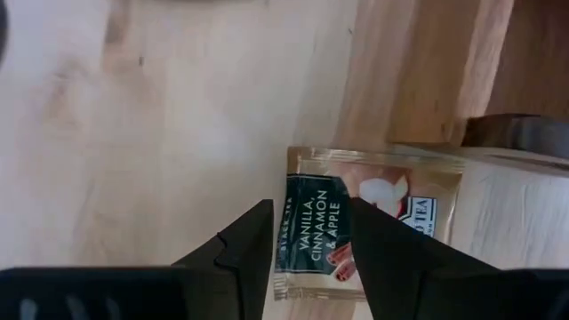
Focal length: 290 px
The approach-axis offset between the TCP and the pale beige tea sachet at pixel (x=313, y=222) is 0.4 in.
